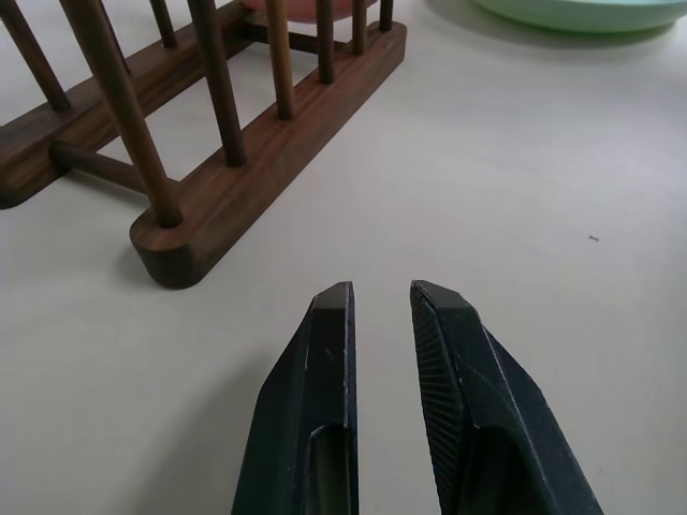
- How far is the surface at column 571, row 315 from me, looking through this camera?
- around 137 millimetres
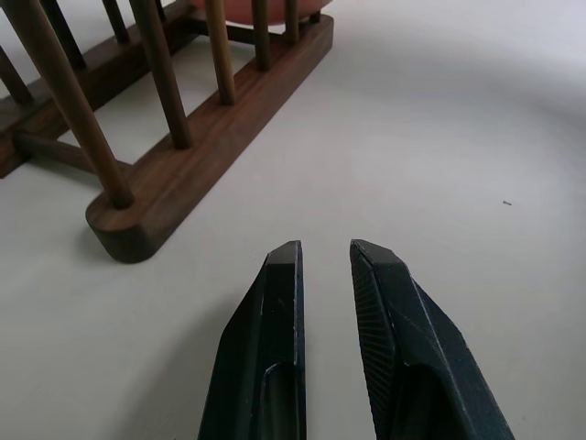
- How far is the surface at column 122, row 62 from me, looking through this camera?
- around 211 millimetres
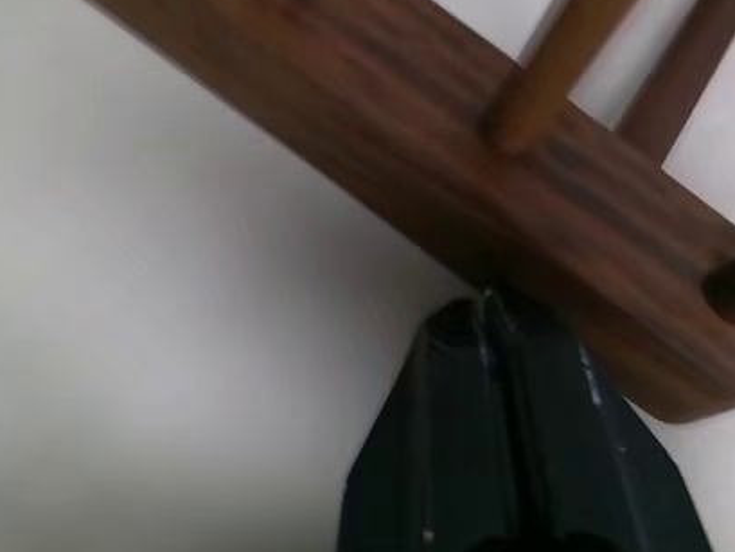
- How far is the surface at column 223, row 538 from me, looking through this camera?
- around 85 millimetres
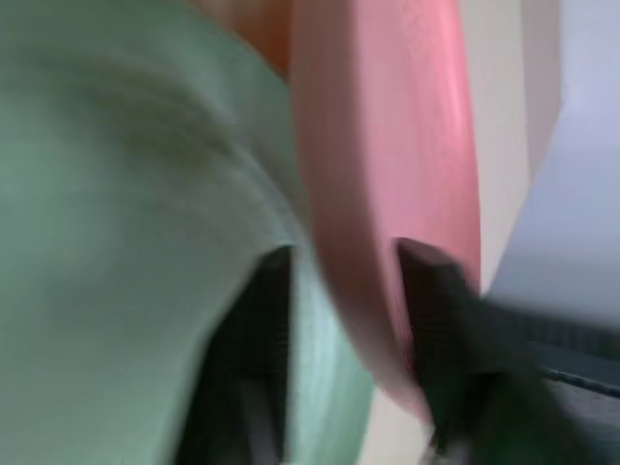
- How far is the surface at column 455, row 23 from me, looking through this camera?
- around 185 millimetres
